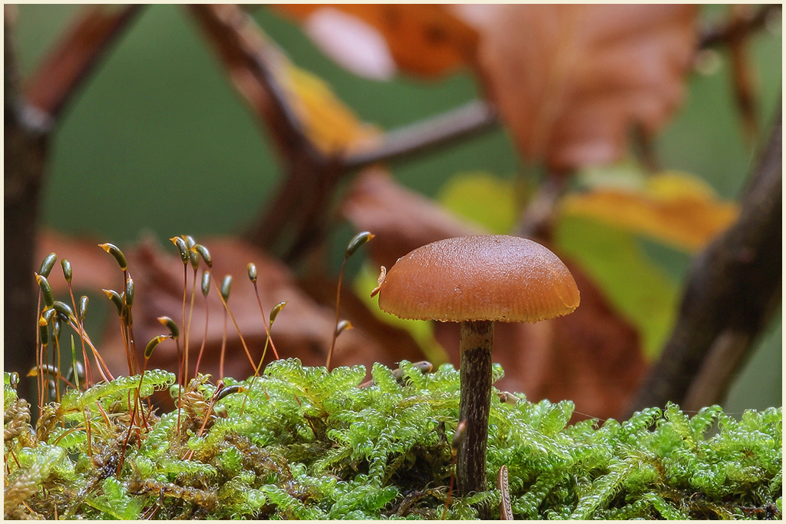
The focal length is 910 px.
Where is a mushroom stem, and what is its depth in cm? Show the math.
Pixel: (475, 403)
Endpoints: (478, 320), (481, 517)
Span in the image = sqrt((481 - 478)^2 + (517 - 320)^2) = 197 px
Physical span: about 2.3 cm
Depth = focal length * physical span / span in the image = 910 * 2.3 / 197 = 10.6 cm
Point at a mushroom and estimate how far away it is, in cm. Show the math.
Pixel: (477, 305)
Endpoints: (463, 494), (484, 234)
Span in the image = sqrt((484 - 463)^2 + (494 - 234)^2) = 261 px
Physical span: about 3.0 cm
Depth = focal length * physical span / span in the image = 910 * 3.0 / 261 = 10.5 cm
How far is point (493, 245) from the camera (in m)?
0.104
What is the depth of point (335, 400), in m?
0.118
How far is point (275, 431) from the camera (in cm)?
12.1
